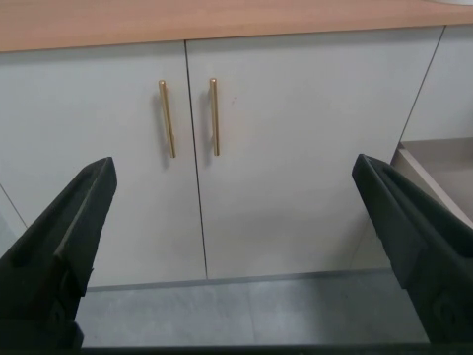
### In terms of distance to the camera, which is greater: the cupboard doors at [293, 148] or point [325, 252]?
Probably point [325, 252].

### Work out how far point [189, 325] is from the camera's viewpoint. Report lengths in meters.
0.927 meters.

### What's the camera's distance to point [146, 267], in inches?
33.7 inches.

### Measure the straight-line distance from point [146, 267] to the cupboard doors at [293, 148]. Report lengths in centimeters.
About 51.0 centimeters apart.

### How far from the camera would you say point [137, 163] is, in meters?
That's 0.634 meters.

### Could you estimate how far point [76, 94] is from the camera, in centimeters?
52.9 centimeters, roughly.

